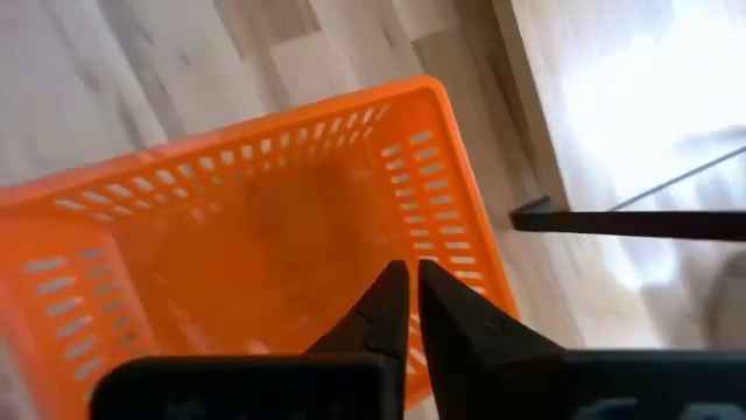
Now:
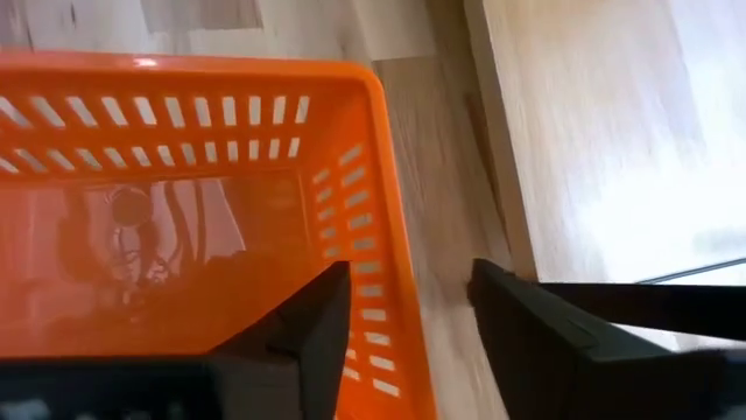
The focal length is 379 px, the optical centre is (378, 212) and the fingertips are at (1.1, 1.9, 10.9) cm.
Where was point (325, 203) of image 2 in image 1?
[397, 170]
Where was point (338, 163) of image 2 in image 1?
[409, 143]
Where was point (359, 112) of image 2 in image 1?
[427, 107]
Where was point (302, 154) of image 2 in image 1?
[371, 137]
